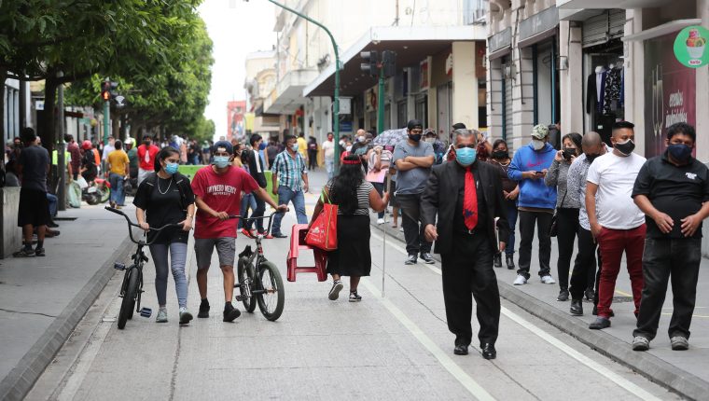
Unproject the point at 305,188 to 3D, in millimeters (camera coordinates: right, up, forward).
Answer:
(-856, 204, 19594)

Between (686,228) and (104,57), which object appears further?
(104,57)

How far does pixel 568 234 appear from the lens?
36.8 feet

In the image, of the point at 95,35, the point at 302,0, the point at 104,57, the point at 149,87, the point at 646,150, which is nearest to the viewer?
the point at 95,35

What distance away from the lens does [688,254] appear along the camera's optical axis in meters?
8.55

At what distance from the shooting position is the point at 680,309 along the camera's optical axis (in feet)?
28.4

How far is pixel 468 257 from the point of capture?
879 centimetres

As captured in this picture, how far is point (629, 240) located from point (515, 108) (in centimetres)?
1732

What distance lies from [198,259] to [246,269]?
563 millimetres

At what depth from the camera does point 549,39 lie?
2475 centimetres

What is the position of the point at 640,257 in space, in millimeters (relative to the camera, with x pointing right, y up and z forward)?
(2464, -494, 9664)

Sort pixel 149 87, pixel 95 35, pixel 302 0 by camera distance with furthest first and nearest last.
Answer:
pixel 302 0 > pixel 149 87 > pixel 95 35

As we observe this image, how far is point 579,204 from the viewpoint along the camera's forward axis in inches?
432

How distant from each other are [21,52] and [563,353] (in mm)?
10365

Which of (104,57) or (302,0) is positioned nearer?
(104,57)

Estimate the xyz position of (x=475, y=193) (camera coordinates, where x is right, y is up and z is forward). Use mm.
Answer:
(945, 55, 8773)

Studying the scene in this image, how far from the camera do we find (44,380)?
8.15m

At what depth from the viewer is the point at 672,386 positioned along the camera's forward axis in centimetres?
758

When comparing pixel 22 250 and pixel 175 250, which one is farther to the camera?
pixel 22 250

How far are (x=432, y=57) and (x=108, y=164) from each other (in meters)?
12.5

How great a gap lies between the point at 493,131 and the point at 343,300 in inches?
702

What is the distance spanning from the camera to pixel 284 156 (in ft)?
63.4

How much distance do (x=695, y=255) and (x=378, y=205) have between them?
12.9 feet
